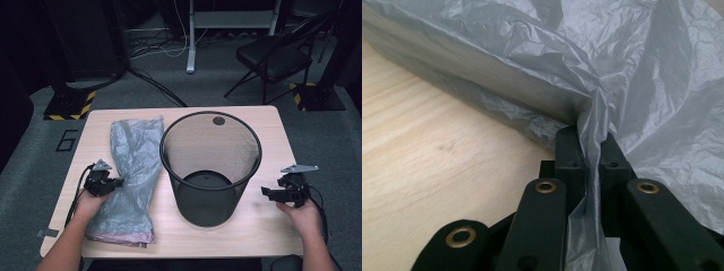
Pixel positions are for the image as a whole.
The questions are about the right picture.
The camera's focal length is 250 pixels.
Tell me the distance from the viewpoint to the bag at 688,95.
roughly 4.9 in
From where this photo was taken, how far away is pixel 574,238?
roughly 3.1 in
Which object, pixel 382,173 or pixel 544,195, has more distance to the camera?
pixel 382,173
